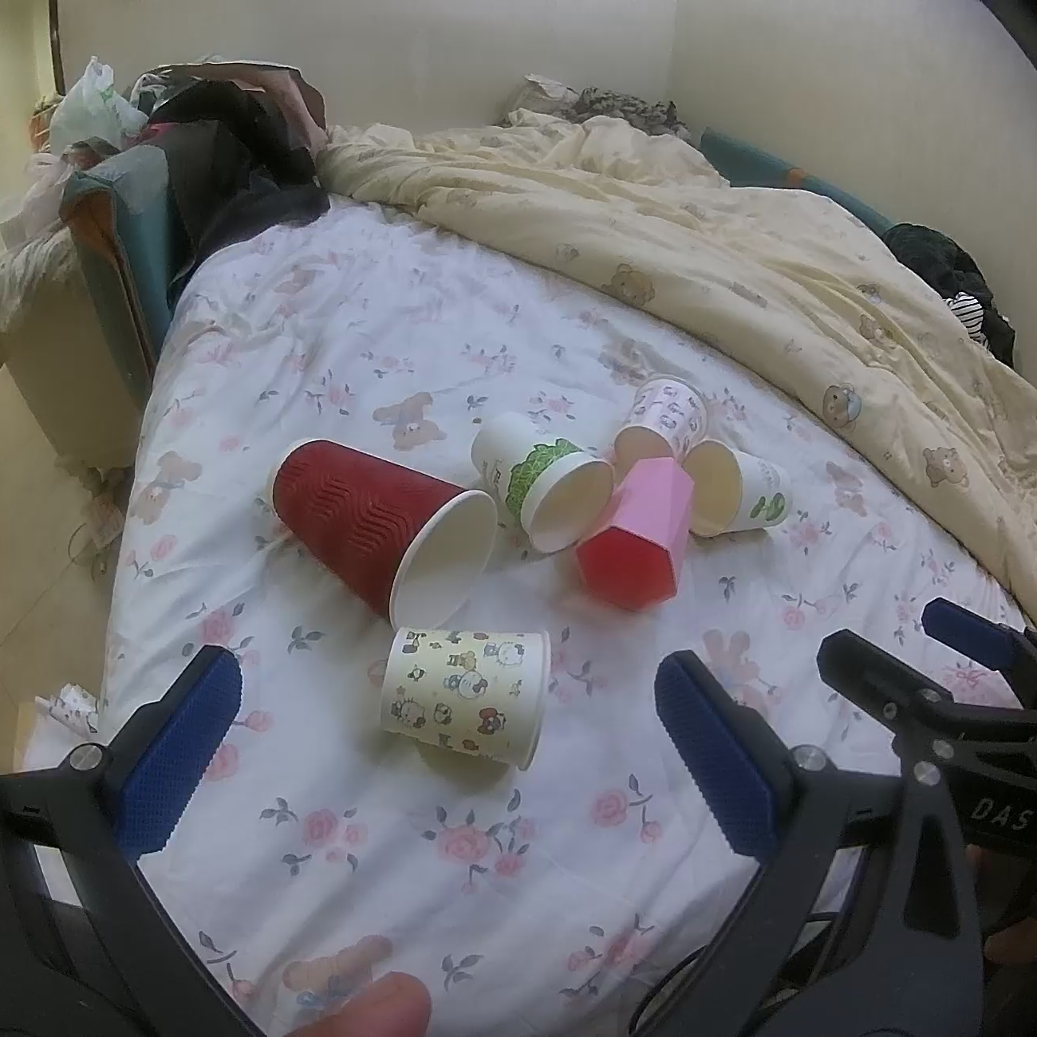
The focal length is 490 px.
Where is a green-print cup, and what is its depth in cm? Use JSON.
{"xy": [556, 487], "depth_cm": 28.2}
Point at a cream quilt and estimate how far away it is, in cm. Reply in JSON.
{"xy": [778, 278], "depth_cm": 52.9}
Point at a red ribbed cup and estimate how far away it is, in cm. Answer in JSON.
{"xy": [352, 506], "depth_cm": 25.3}
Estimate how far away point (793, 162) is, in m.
0.86
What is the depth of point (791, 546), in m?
0.33
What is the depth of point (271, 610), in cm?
27.5
